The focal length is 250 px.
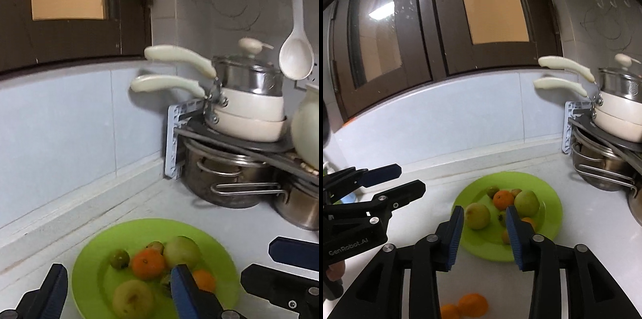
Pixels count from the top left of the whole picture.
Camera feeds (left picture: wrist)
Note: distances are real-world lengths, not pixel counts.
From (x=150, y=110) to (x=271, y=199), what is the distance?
0.313 metres

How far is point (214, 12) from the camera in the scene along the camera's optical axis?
45.4 cm

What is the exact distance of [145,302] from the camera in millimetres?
223

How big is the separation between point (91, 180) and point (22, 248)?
0.160 meters

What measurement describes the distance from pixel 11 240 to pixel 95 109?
9.18 inches

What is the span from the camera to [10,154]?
0.898ft

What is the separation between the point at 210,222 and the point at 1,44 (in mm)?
443

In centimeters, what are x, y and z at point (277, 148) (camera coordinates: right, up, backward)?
(21.1, 2.8, -40.5)

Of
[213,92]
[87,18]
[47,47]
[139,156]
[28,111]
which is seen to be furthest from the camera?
[139,156]

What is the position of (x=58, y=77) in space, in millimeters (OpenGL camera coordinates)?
(-130, 117, -302)

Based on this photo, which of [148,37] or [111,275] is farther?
[148,37]

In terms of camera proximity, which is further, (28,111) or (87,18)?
(87,18)

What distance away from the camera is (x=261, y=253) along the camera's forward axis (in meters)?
0.354

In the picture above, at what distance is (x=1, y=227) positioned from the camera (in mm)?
280

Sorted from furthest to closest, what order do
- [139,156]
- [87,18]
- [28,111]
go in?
[139,156]
[87,18]
[28,111]

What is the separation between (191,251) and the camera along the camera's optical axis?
295 mm

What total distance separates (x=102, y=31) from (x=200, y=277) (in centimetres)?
43.4

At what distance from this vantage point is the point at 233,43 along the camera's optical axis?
1.600ft

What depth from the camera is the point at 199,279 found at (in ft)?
0.878

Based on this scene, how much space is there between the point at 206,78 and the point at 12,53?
35.7 centimetres

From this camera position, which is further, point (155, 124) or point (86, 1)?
point (155, 124)

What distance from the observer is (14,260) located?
0.290m

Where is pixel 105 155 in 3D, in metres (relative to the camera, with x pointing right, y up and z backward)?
(-0.092, 0.007, -0.414)
